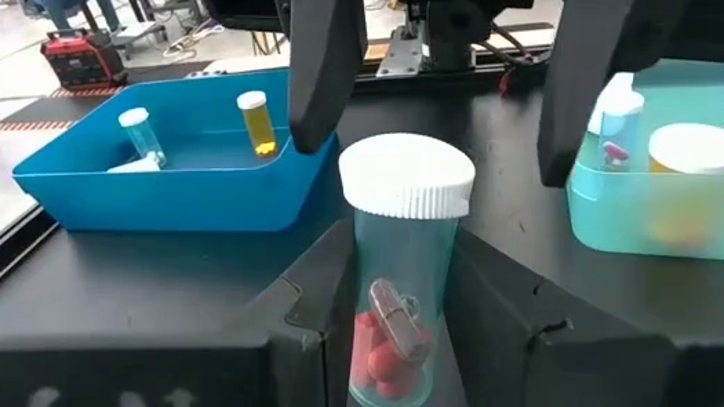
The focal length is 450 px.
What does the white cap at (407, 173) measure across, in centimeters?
2.6 centimeters.
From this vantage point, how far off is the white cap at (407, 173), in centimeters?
8.6 centimeters.
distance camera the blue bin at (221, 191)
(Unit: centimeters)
33.6 centimeters.
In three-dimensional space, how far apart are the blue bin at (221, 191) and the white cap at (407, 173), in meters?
0.275 meters.
